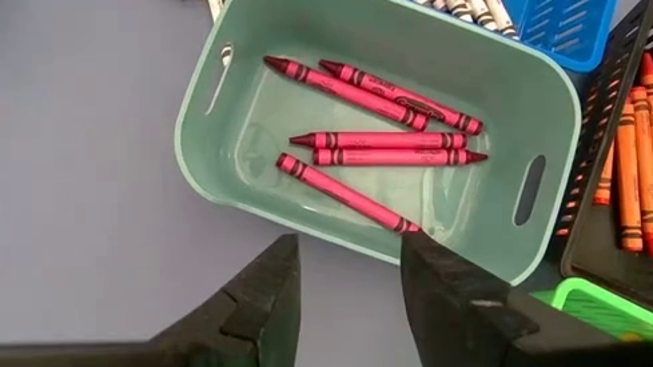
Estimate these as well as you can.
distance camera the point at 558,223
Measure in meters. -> Approx. 0.193 m.
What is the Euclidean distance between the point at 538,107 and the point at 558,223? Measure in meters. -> Approx. 0.052 m.
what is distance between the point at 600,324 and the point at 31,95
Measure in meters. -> Approx. 0.308 m.
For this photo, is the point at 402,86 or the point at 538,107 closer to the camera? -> The point at 538,107.
